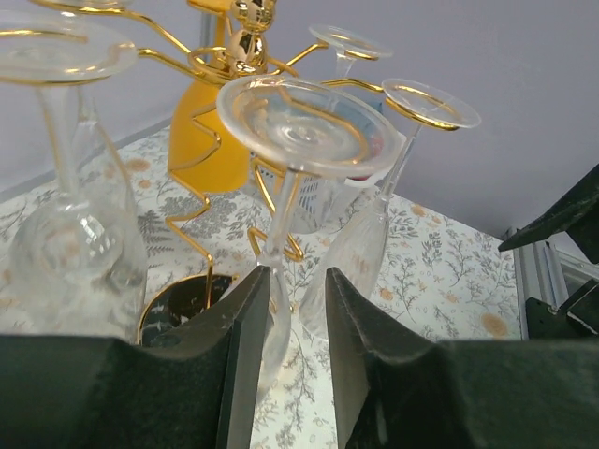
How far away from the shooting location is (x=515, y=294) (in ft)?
1.910

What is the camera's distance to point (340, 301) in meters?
0.105

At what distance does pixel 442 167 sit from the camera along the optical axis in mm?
737

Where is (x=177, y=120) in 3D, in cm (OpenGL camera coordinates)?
(-11.6, 10.2, -33.9)

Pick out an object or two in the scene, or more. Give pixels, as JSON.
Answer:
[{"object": "wine glass rack", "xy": [245, 42]}]

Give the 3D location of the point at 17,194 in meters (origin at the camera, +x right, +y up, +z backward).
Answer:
(-0.394, 0.049, -0.498)

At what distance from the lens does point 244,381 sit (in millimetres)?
93

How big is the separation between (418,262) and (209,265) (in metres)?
0.331

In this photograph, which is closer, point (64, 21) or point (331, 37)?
point (64, 21)

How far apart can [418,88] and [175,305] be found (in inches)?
12.66

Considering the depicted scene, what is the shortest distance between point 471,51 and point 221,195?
490mm

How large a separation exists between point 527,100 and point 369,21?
1.016 feet

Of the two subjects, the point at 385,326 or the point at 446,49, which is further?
the point at 446,49

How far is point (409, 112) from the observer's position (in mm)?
188

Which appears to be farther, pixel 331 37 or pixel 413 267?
pixel 413 267

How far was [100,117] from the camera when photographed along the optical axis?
613mm

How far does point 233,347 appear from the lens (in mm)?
78

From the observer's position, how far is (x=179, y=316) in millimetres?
390
